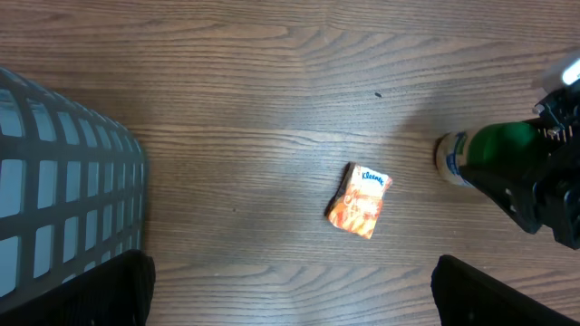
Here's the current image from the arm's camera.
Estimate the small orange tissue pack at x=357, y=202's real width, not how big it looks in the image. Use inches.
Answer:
1.9
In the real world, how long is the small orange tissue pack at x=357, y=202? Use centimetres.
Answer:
7.2
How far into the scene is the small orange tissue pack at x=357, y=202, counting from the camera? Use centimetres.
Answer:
32.4
